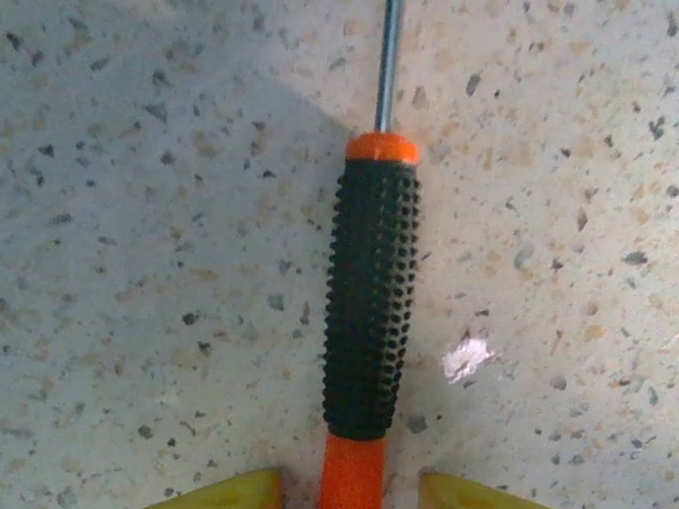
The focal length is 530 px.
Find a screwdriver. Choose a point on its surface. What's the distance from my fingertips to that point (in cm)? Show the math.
Where the fingertips would meet: pixel (349, 500), depth ~ 9.3 cm
Screwdriver: pixel (374, 253), depth ~ 7.8 cm
Forward = object depth - fingertip depth = 7.8 - 9.3 = -1.5 cm
Right of the fingertips ~ 0.3 cm
Down from the fingertips ~ -4.2 cm
Distance = sqrt(forward**2 + right**2 + down**2) = sqrt((-1.5)**2 + 0.3**2 + (-4.2)**2) = 4.5 cm
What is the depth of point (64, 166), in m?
0.079
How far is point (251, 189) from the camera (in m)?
0.084
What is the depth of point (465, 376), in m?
0.095
